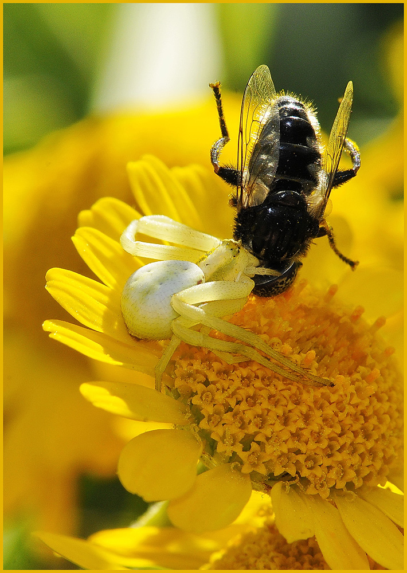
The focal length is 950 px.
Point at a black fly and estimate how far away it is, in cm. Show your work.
Position in the image: (283, 177)
Edge pixels: (264, 65), (283, 290)
Size in the image = √((283 - 264)² + (290 - 65)²) = 226 px
Real size ≈ 1.1 cm
Distance = focal length · real size / size in the image = 950 · 1.1 / 226 = 4.6 cm
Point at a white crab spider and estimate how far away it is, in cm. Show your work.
Position in the image: (194, 295)
Edge pixels: (124, 232), (330, 383)
Size in the image = √((330 - 124)² + (383 - 232)²) = 255 px
Real size ≈ 1.3 cm
Distance = focal length · real size / size in the image = 950 · 1.3 / 255 = 4.8 cm
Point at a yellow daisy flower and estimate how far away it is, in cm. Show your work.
Position in the image: (244, 397)
Edge pixels: (78, 231), (402, 546)
Size in the image = √((402 - 78)² + (546 - 231)²) = 452 px
Real size ≈ 2.2 cm
Distance = focal length · real size / size in the image = 950 · 2.2 / 452 = 4.6 cm
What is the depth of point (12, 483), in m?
0.056
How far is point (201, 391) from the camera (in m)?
0.045
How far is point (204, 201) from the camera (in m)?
0.057
